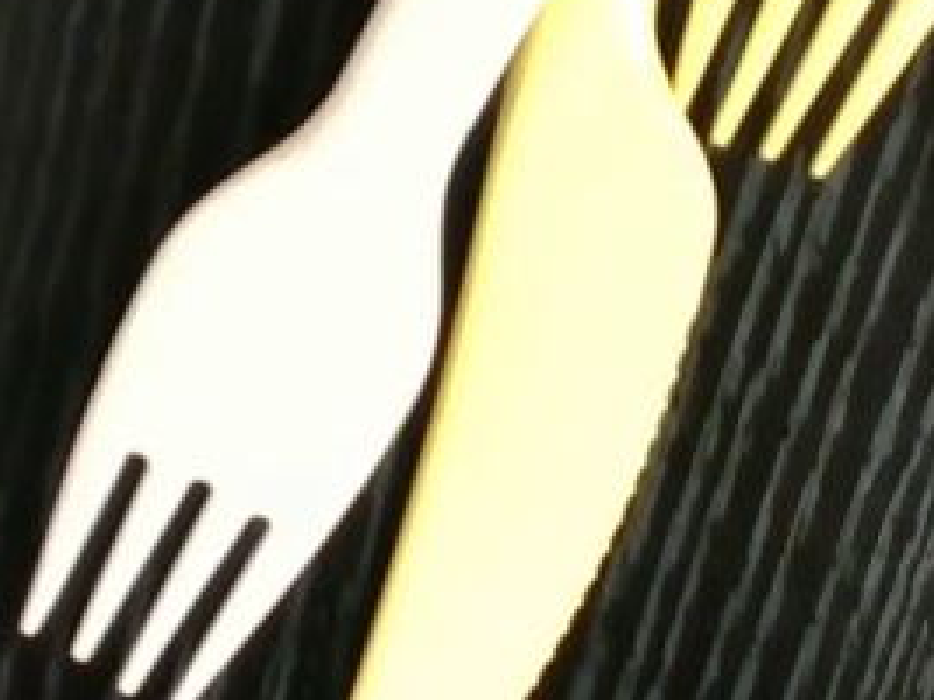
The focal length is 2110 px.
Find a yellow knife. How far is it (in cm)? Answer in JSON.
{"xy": [599, 208], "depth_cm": 19.5}
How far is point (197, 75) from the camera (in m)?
0.194
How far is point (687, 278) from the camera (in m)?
0.198
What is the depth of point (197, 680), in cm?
20.4
